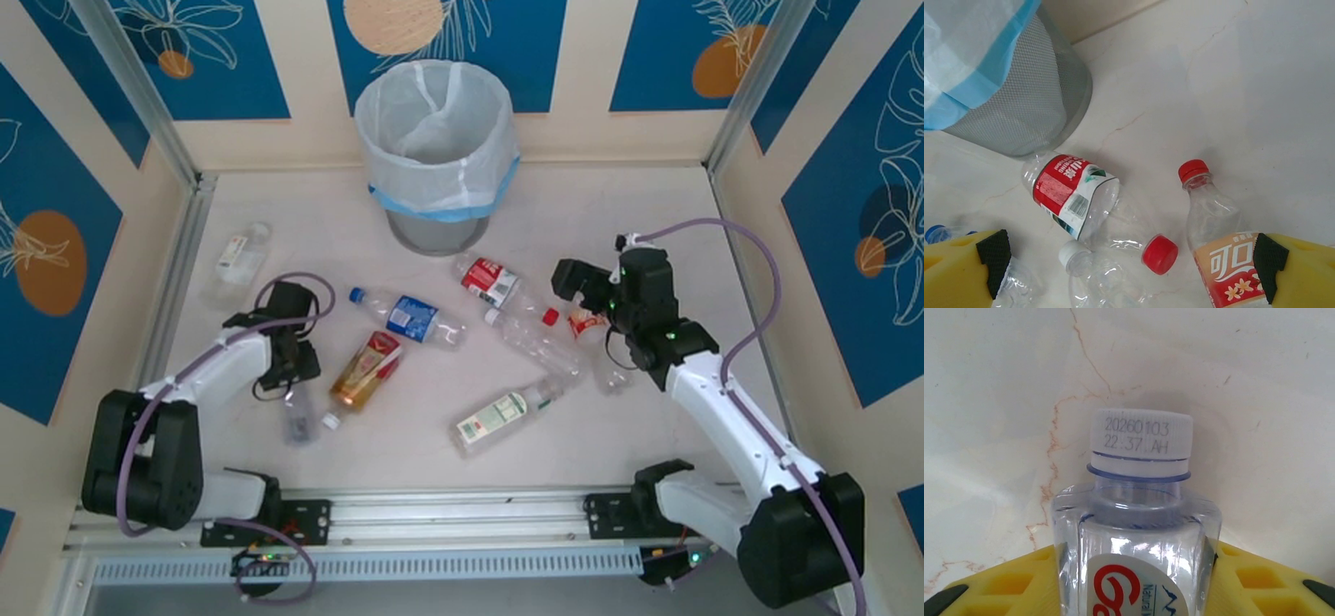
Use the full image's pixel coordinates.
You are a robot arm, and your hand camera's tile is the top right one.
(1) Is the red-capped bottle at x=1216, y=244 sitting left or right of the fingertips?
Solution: Right.
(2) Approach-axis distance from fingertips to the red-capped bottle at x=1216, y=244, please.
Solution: 7.5 centimetres.
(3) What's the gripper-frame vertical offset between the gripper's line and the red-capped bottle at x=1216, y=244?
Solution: Down: 7.9 centimetres.
